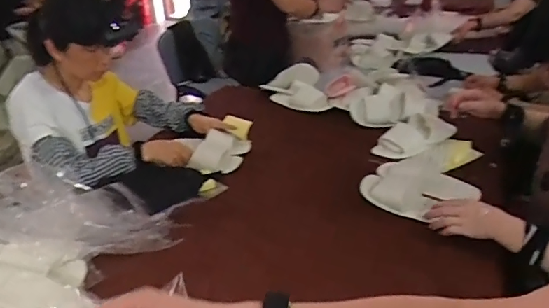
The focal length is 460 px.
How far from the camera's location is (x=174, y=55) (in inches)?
101.87

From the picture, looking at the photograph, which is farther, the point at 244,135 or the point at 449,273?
the point at 244,135

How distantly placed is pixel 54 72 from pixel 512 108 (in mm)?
1259

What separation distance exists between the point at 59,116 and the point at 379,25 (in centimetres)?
203.4

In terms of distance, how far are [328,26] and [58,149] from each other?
1.504m

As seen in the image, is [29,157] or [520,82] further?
[520,82]

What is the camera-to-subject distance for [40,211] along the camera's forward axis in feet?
2.823

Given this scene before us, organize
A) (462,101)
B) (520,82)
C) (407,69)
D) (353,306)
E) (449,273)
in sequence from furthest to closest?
(407,69)
(520,82)
(462,101)
(449,273)
(353,306)

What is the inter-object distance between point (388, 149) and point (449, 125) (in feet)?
0.677

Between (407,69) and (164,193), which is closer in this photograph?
(164,193)

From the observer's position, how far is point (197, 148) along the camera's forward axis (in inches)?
48.36

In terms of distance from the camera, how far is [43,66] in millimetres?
1243

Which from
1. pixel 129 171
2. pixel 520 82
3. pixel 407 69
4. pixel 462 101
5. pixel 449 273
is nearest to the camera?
pixel 449 273

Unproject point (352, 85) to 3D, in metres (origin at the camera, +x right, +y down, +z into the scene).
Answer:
(0.257, -0.227, 1.512)

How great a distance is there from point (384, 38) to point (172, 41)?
1.154 metres

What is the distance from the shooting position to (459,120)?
129.2cm

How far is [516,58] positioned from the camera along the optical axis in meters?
0.936

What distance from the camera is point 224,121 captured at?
51.69 inches

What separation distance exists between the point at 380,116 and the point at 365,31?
1446 mm

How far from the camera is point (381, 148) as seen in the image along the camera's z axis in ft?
4.065

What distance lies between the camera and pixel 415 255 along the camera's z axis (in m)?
0.943

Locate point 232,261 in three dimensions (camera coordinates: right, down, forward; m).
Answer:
(-0.095, 0.246, 1.054)

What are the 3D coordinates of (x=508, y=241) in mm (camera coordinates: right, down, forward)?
(450, 169, 884)
